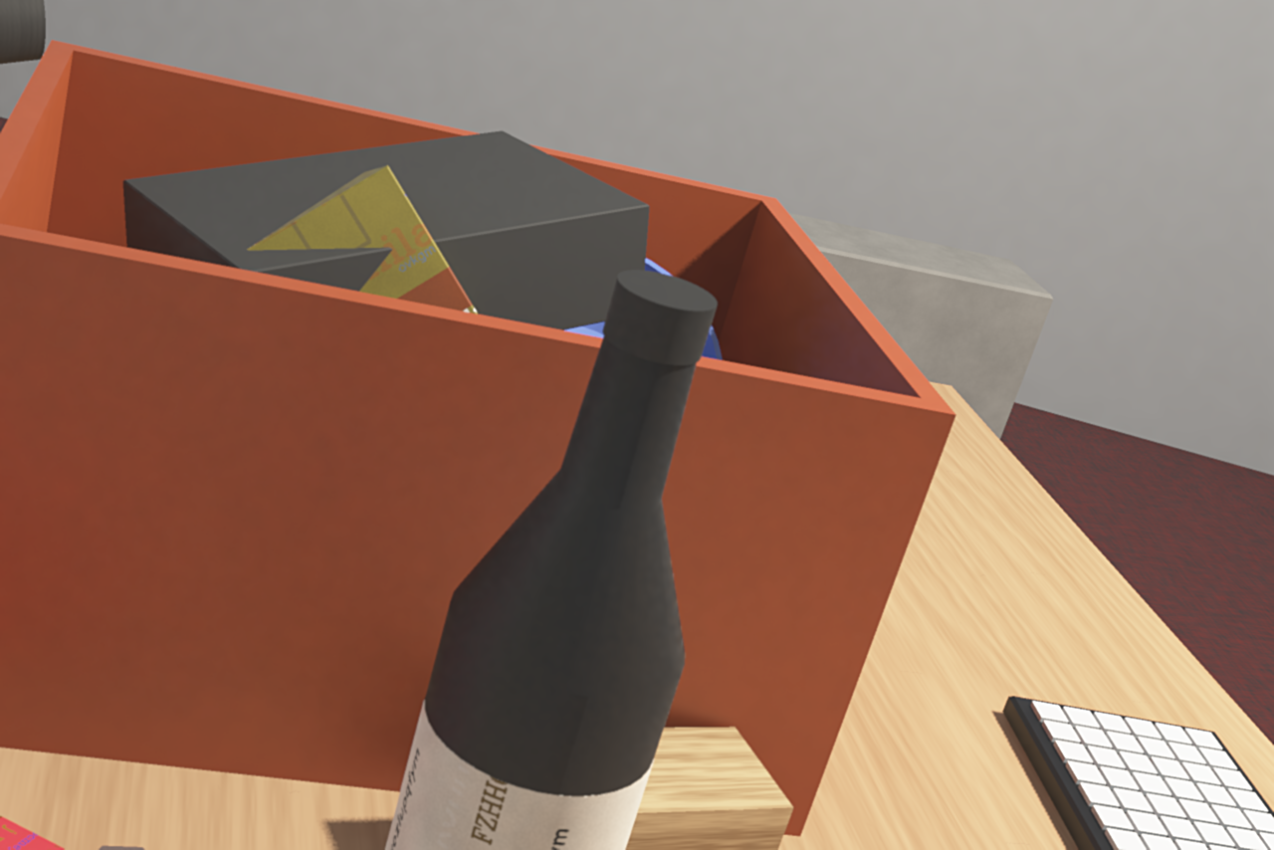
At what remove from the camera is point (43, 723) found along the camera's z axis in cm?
70.8

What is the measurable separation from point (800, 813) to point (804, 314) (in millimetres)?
251

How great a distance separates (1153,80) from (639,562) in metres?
3.599

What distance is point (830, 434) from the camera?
2.355ft

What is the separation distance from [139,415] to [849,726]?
0.426 m

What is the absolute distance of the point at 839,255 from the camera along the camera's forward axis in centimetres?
202.2

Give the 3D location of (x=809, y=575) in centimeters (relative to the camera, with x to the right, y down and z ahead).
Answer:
(7.5, 6.5, 74.5)

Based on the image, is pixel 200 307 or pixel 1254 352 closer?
pixel 200 307

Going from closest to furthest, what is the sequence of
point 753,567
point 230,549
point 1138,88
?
point 230,549
point 753,567
point 1138,88

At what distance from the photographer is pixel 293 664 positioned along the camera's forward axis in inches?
28.25

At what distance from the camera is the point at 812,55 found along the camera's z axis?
3.858 meters

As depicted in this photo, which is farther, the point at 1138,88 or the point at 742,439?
the point at 1138,88

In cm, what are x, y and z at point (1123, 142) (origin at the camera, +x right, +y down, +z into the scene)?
(109.3, -63.4, 388.3)

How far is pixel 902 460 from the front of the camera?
2.393ft

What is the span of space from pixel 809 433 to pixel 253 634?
0.243m

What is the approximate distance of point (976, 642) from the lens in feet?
3.428

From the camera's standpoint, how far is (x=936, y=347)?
2.101 meters
